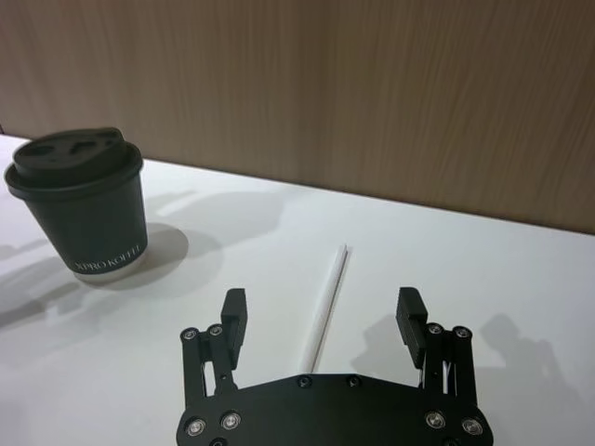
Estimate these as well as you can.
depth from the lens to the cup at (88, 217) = 10.5 inches
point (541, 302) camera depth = 11.9 inches
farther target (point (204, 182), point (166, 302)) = point (204, 182)
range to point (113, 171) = 10.5 inches
